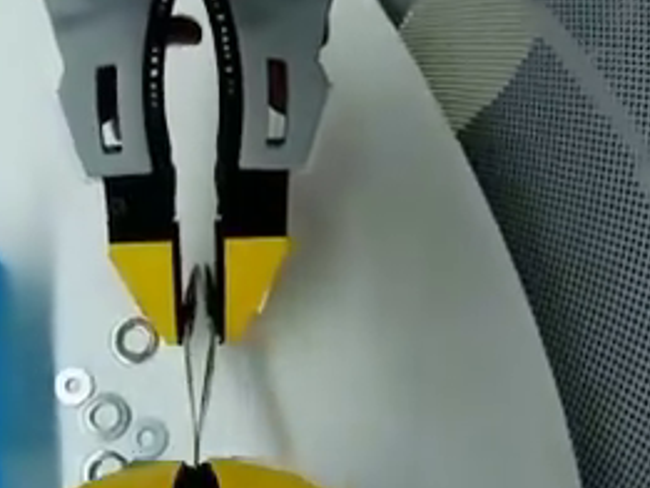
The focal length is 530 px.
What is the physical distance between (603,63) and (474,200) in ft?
0.357

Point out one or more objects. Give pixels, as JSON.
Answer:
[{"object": "mesh chair", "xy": [628, 173]}]

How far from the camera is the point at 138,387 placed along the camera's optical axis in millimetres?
190

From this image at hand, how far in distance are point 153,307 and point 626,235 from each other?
0.228 m

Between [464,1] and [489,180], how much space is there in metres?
0.119

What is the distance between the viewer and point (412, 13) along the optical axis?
1.143 ft

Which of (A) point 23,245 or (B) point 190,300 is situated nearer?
(B) point 190,300

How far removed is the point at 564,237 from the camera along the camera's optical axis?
27.9 centimetres

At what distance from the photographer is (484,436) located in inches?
7.74

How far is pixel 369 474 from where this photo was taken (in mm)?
185

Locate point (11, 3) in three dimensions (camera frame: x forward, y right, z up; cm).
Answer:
(30.2, -21.9, 17.8)

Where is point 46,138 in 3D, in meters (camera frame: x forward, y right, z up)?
(0.244, -0.145, 0.056)

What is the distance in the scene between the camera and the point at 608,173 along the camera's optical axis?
25.1 cm

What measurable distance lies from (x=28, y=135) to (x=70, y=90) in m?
0.138

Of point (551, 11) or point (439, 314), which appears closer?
point (439, 314)

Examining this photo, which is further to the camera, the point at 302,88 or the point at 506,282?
the point at 506,282

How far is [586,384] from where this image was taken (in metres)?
0.251

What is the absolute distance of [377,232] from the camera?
9.32 inches
